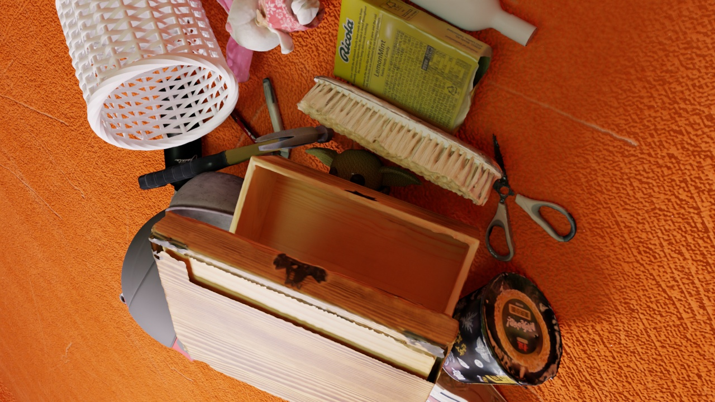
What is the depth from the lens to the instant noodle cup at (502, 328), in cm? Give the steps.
Edges: (448, 353), (562, 352)
Real size across the line of sight ~ 14.4 cm
Size in pixels = sqrt((562 - 448)**2 + (353 - 352)**2) = 114 px
Focal length ~ 510 px
Depth = focal length * real size / size in pixels = 510 * 14.4 / 114 = 64.4 cm
